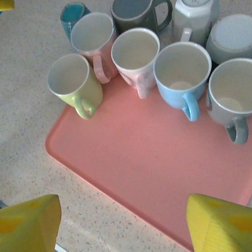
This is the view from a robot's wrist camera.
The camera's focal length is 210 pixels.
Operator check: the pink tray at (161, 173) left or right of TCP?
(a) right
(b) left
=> (a) right
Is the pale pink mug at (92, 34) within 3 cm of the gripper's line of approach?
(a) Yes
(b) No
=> (b) No
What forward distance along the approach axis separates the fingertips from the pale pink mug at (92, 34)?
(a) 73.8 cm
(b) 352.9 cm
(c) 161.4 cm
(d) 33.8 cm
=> (d) 33.8 cm
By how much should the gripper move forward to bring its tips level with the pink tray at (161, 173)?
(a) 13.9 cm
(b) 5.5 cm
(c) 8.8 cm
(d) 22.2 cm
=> (d) 22.2 cm
